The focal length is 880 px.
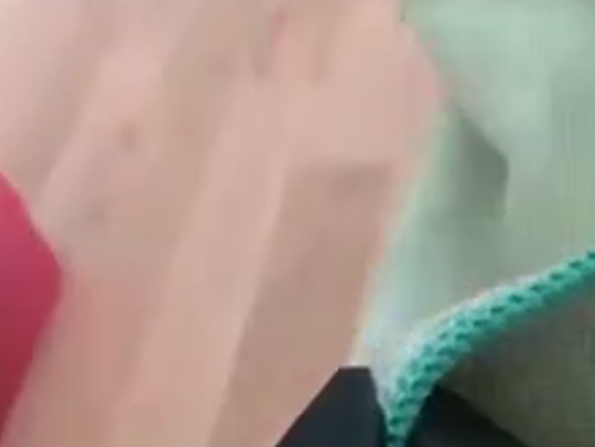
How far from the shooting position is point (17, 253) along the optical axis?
15.64 inches

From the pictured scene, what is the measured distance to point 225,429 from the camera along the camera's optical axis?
13.78 inches

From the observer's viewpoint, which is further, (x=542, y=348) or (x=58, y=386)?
(x=58, y=386)

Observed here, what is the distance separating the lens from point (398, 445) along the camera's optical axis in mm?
89

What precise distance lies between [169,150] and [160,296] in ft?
0.286

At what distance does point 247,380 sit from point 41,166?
0.191 meters

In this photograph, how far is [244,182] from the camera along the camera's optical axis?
0.420 m

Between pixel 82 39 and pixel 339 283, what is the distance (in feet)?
0.831

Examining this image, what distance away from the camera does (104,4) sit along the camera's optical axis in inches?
21.26

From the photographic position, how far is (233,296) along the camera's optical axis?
0.385m

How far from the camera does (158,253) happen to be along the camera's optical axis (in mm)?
414

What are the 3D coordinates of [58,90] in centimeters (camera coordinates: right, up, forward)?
(-13.7, 7.6, 50.7)

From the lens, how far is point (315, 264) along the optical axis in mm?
380

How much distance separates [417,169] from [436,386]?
0.301 meters

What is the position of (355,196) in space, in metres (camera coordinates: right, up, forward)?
(0.026, 0.012, 0.394)

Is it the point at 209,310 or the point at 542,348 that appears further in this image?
the point at 209,310

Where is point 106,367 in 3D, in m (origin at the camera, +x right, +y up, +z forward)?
(-0.084, -0.064, 0.387)

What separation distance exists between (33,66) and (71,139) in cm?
7.6

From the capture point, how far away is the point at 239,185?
421 millimetres

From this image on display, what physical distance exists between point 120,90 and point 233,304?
6.59 inches
